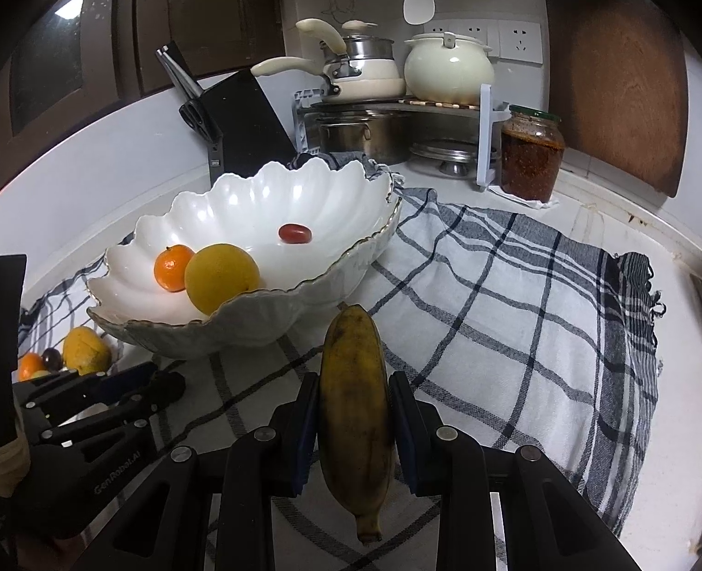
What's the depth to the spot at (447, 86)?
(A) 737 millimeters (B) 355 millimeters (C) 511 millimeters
B
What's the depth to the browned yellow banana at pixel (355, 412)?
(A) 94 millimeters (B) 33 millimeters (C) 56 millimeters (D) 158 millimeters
A
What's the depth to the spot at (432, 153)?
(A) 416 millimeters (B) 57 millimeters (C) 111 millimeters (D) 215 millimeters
A
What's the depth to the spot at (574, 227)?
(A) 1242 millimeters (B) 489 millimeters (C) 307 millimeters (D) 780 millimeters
C
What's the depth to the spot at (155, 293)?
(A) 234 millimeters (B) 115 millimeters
A
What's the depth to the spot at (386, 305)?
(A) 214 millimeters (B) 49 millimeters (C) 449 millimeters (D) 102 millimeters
A
